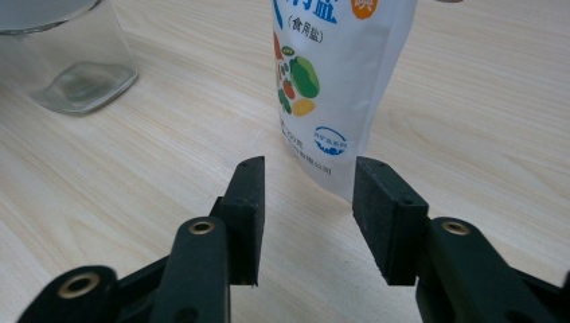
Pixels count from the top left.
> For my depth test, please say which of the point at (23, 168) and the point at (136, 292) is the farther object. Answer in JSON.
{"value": "point at (23, 168)"}
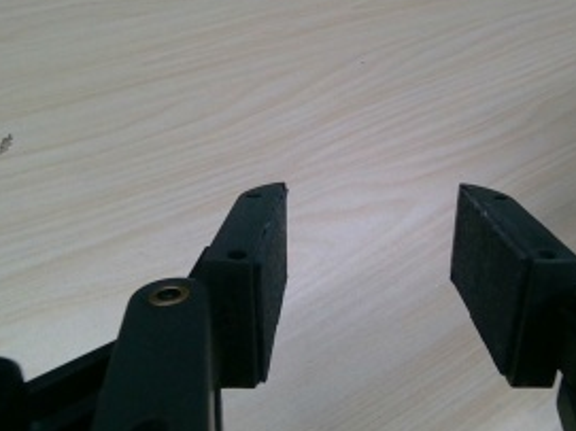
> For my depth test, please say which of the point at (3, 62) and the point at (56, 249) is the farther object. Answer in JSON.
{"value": "point at (3, 62)"}
